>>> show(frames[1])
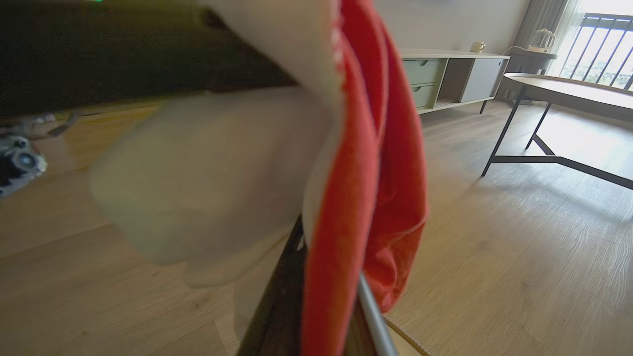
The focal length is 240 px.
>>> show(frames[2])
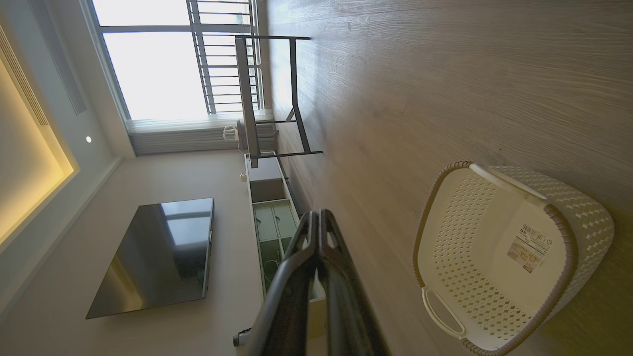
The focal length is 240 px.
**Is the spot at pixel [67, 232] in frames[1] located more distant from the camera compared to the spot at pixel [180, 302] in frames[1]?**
Yep.

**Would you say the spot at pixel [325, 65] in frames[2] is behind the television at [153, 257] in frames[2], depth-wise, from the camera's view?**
Nope.

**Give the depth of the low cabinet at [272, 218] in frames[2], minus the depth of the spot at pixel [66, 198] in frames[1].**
35.6 inches.

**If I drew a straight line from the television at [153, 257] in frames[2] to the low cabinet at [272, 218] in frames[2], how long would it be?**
36.9 inches.

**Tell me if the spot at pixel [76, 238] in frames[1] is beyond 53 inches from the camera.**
Nope.

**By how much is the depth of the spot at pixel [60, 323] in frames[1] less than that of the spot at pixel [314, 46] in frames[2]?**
37.8 inches.

